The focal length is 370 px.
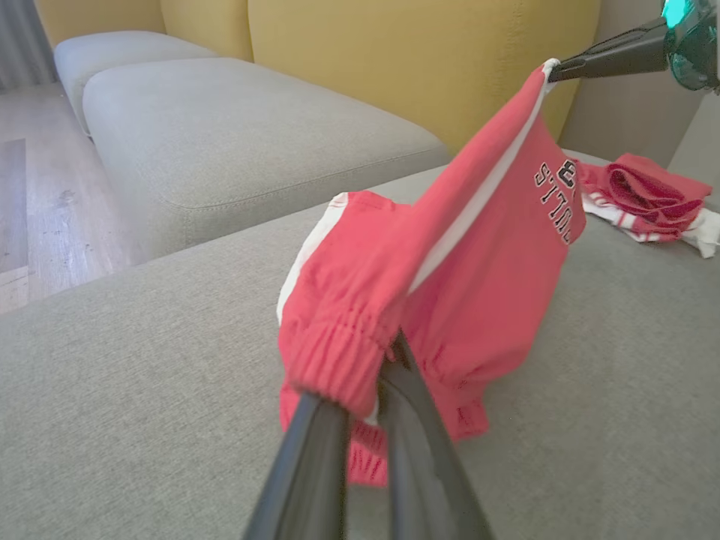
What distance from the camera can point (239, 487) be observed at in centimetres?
17.3

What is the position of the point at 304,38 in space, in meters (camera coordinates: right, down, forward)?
(-0.166, -0.688, 1.111)

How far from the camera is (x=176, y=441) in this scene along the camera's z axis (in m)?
0.190

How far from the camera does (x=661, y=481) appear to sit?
0.604ft

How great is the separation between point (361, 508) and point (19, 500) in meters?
0.165

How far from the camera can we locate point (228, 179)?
1.775 ft

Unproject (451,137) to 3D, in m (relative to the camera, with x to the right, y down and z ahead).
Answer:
(0.192, -0.279, 0.783)

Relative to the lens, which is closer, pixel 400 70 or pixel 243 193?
pixel 243 193

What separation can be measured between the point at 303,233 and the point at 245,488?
9.77 inches

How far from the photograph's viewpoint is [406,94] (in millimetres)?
845

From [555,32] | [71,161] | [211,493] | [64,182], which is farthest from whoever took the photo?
[71,161]

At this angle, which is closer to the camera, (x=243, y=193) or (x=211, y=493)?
(x=211, y=493)

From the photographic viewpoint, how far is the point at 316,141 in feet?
2.102

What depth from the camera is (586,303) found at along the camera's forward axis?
28.4cm

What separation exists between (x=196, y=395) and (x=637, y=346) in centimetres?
29.8

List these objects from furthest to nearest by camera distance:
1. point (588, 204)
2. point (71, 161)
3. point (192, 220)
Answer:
1. point (71, 161)
2. point (192, 220)
3. point (588, 204)

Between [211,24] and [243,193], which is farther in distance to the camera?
[211,24]

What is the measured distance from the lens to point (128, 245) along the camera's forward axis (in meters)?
0.999

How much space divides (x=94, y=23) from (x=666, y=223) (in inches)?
107.40

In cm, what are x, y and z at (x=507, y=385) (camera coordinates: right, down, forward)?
(9.1, 7.2, 22.2)

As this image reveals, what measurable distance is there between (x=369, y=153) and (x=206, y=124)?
0.308 m

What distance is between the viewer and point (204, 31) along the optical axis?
1.668 m
